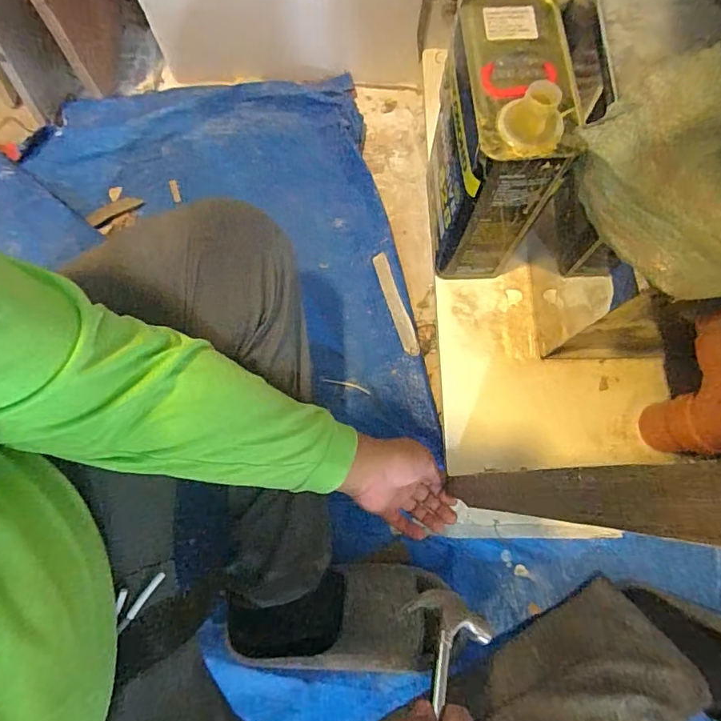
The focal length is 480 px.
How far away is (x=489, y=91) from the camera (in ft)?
1.294

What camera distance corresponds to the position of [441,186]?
1.740 feet

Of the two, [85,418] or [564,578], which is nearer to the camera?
[85,418]

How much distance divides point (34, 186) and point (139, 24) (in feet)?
1.077

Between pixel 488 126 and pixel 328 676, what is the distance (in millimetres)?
629

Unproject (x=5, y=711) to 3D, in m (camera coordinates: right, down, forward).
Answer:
(-0.158, 0.156, 0.220)

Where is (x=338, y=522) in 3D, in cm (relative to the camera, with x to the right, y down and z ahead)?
(-2.9, 21.5, 64.5)

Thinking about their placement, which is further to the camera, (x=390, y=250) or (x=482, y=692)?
(x=390, y=250)

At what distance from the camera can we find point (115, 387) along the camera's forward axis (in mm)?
293

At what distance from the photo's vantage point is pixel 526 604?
0.622 metres

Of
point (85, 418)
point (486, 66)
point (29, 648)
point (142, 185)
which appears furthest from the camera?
point (142, 185)

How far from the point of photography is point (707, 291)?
34.1 cm

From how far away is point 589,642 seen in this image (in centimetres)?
53.0

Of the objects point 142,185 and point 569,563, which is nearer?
point 569,563

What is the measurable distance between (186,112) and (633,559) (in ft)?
3.053

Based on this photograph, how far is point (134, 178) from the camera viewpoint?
76.2cm

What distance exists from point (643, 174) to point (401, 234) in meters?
0.437

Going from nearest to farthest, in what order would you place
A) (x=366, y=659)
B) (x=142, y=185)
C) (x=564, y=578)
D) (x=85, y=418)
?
(x=85, y=418) → (x=366, y=659) → (x=564, y=578) → (x=142, y=185)

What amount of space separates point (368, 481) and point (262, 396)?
0.162m

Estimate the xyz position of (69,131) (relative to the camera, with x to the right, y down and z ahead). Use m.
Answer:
(-0.459, -0.362, 0.758)

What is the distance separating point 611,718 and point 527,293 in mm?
457

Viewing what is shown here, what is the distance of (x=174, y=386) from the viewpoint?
0.331 m

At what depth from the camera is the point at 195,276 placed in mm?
423
